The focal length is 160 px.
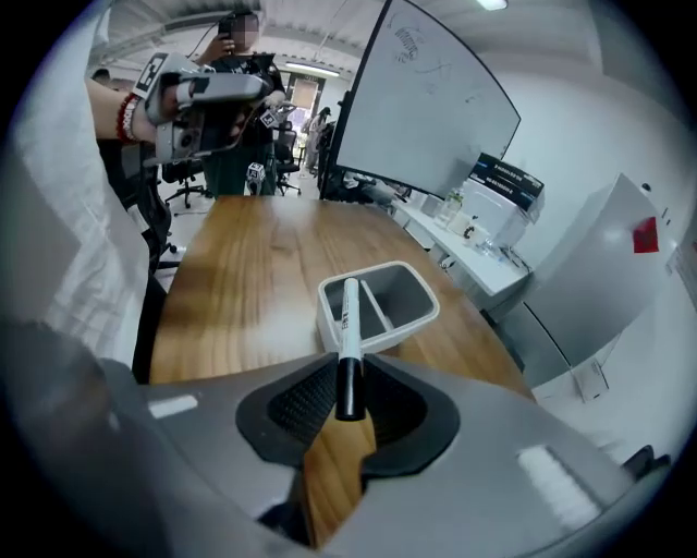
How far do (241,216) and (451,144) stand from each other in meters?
1.076

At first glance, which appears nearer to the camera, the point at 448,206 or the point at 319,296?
the point at 319,296

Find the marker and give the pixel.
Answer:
(346, 326)

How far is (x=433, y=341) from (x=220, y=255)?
1.322 ft

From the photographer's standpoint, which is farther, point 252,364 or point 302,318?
point 302,318

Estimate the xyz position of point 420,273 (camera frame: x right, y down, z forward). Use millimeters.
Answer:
(172, -2, 388)

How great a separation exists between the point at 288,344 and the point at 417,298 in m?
0.174

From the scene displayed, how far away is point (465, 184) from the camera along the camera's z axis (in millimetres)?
658

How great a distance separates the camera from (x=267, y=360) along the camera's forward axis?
0.540ft

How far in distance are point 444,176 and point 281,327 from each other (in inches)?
45.02

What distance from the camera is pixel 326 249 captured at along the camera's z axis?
13.83 inches

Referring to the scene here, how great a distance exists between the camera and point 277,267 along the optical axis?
27.2cm

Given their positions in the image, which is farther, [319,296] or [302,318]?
[302,318]

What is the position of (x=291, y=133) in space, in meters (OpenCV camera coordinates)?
(-1.014, -2.370, 2.185)

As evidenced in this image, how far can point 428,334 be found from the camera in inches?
10.05

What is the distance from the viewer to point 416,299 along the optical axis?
0.206 meters

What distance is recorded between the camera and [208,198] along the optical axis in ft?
5.915

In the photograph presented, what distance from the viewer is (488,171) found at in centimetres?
60.8
